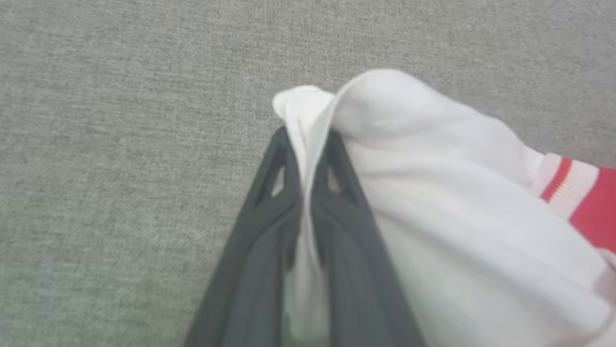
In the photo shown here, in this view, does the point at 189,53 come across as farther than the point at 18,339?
Yes

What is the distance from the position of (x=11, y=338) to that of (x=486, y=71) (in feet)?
0.620

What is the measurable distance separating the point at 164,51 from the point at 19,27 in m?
0.053

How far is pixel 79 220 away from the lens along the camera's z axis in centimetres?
13.3

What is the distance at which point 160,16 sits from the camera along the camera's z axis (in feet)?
0.549

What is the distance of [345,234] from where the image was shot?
0.251 ft

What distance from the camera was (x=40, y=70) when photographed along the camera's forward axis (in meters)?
0.149

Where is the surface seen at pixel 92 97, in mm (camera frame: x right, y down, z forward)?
(-74, -26, 149)

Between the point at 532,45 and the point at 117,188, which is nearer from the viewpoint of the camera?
the point at 117,188

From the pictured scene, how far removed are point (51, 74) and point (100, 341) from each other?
89mm

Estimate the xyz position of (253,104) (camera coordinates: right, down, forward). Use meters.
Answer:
(-0.020, -0.026, 0.158)

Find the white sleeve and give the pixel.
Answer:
(468, 228)

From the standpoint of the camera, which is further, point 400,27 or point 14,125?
point 400,27

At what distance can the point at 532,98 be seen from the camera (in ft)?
0.594

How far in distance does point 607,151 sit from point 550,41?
59mm

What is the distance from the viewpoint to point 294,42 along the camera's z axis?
17.3 centimetres

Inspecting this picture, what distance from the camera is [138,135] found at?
146 mm

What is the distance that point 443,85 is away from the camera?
0.576ft
